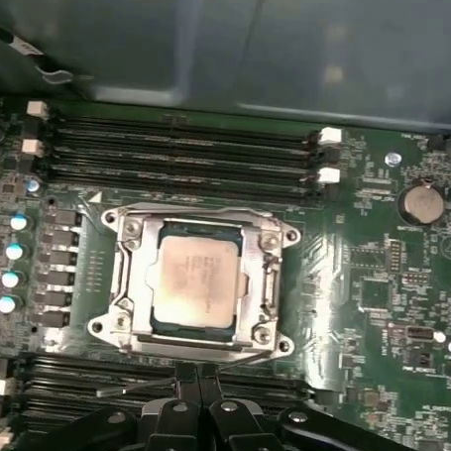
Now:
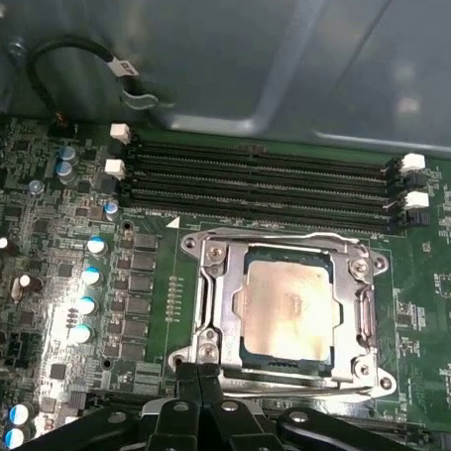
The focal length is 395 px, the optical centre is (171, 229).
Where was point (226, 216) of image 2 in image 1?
[147, 190]
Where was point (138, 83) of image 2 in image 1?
[49, 59]
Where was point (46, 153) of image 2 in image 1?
out of view
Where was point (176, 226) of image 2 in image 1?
[98, 201]
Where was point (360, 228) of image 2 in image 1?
[276, 201]
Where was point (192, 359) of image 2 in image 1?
[110, 326]
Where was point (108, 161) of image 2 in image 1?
[25, 141]
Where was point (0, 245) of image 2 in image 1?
out of view
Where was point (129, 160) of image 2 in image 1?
[47, 138]
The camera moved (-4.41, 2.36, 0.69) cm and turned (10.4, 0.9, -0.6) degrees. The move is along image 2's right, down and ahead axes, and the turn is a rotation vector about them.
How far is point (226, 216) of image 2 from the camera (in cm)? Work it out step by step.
Match in image 1: (147, 190)
Lens distortion: small
With the camera's turn undone = (147, 190) rotated by (-10.4, -0.9, 0.6) degrees = (141, 262)
Disparity in x = 141 - 226 = -85 px
Pixels from centre = 141 - 171 = -30 px
Depth = (focal length * move right - pixels from centre * move ahead) / disparity = (395 * (-4.41) - (-30) * 0.69) / (-85) = (-1741.95 - (-20.7)) / (-85) = -1721.25 / (-85) = 20.2 cm
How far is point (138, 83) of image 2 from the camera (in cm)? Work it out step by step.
Match in image 1: (49, 59)
Lens distortion: small
With the camera's turn undone = (49, 59) rotated by (-10.4, -0.9, 0.6) degrees = (51, 137)
Disparity in x = 51 - 138 = -87 px
Pixels from centre = 51 - 171 = -120 px
Depth = (focal length * move right - pixels from centre * move ahead) / disparity = (395 * (-4.41) - (-120) * 0.69) / (-87) = (-1741.95 - (-82.8)) / (-87) = -1659.15 / (-87) = 19.1 cm
